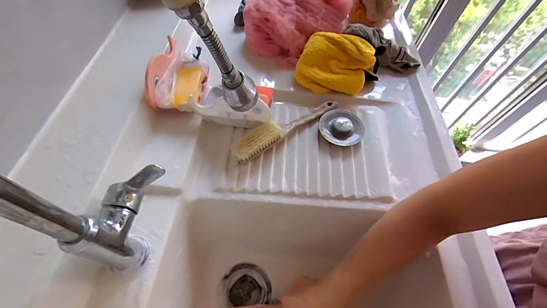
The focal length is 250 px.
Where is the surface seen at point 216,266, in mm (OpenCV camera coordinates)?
(-117, 232, 522)

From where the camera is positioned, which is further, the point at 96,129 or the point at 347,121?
the point at 347,121

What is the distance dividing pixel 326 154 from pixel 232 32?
15.31 inches

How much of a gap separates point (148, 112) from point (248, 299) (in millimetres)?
441

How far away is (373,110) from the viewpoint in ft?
1.703

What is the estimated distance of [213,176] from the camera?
439 millimetres

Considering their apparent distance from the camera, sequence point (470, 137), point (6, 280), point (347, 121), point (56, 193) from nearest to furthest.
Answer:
point (6, 280)
point (56, 193)
point (347, 121)
point (470, 137)

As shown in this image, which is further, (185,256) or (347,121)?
(347,121)

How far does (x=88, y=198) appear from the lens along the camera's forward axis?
336mm

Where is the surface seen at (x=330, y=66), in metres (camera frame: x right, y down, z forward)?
(0.114, -0.176, 0.508)

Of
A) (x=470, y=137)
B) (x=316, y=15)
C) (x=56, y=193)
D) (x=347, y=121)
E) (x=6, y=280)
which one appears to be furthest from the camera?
(x=470, y=137)

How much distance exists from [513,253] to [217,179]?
517mm

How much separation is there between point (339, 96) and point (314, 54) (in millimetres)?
98

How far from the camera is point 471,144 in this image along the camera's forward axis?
1382mm

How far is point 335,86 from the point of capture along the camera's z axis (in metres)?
0.513

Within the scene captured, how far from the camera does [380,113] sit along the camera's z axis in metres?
0.517

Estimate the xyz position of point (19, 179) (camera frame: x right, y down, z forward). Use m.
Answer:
(-0.340, 0.035, 0.338)

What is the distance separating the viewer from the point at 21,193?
0.628 ft

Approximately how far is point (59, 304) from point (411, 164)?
0.538 meters

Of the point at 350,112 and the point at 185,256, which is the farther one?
the point at 350,112

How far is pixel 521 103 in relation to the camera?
114.9cm

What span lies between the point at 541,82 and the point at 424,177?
44.49 inches

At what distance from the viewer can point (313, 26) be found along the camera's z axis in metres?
0.540
